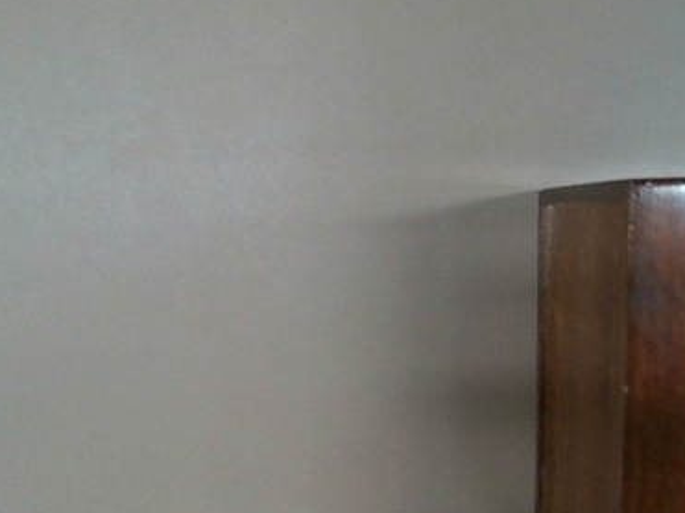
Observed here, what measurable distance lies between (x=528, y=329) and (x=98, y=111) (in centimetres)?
39.9

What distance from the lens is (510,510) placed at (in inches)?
23.81

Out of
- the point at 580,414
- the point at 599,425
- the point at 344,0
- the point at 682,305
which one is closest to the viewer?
the point at 682,305

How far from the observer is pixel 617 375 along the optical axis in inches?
15.62

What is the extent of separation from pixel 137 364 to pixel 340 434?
18.5 cm

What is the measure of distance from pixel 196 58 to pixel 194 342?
0.767ft

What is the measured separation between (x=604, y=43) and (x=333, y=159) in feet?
0.771

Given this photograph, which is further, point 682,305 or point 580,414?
point 580,414

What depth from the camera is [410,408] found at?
60.4 cm

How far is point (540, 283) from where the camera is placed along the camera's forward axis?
586 mm

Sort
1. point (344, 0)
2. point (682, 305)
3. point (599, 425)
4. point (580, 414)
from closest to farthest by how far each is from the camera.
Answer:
1. point (682, 305)
2. point (599, 425)
3. point (580, 414)
4. point (344, 0)

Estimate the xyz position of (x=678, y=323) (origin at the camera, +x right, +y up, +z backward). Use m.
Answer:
(0.181, -0.036, -0.381)

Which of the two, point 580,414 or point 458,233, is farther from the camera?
point 458,233

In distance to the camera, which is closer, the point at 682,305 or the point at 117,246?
the point at 682,305

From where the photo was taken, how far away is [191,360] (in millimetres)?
610

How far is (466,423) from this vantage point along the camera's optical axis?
602 millimetres

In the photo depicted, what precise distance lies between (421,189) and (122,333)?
0.921 ft

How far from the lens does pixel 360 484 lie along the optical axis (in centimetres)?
60.9

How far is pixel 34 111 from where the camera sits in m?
0.604

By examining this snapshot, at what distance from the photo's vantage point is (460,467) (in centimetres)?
60.5

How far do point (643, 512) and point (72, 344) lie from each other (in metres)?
0.465

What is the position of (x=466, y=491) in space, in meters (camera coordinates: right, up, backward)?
(0.108, -0.205, -0.606)

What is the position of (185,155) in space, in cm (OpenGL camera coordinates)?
(-12.9, 8.2, -60.1)
